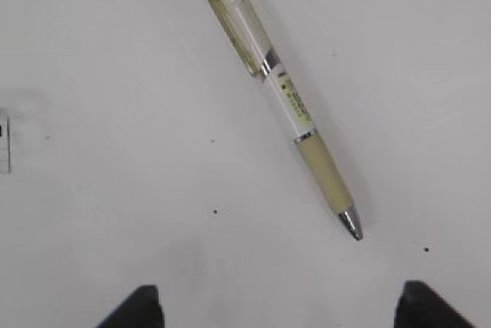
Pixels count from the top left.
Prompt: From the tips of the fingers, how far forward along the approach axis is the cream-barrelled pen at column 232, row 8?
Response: approximately 15.6 cm

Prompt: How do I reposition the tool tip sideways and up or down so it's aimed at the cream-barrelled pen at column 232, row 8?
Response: 1.7 cm to the left; 4.1 cm up

